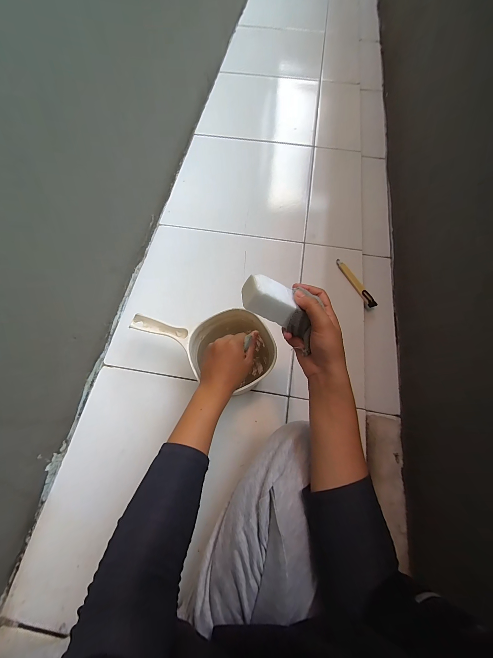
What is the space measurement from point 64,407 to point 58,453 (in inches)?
3.36

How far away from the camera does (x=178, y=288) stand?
64.0cm

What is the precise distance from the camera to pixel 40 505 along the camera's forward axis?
443mm

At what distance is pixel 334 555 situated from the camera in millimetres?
275

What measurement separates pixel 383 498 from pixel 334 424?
289 millimetres

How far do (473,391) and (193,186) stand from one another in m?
0.820

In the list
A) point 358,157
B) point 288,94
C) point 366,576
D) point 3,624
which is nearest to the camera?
point 366,576

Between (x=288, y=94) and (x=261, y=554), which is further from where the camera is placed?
(x=288, y=94)

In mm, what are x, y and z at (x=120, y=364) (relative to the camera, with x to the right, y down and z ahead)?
(-269, 76, 547)

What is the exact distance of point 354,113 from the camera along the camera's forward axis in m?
0.906

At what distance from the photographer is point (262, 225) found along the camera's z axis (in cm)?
69.2

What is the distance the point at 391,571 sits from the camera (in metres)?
0.265

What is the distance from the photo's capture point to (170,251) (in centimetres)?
67.7

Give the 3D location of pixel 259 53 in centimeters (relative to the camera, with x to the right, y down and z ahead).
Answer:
(5.2, -112.8, 105.5)

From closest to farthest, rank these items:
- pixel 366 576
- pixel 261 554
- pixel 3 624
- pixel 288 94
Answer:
pixel 366 576
pixel 261 554
pixel 3 624
pixel 288 94

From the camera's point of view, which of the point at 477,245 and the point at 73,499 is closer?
the point at 477,245

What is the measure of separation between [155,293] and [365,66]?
122.2cm

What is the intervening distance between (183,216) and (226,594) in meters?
0.771

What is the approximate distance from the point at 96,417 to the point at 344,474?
461 millimetres

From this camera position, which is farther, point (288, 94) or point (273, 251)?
point (288, 94)

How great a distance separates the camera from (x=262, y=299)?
314mm

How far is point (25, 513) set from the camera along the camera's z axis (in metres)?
0.417

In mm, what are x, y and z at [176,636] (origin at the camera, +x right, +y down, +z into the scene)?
(-58, 254, 213)
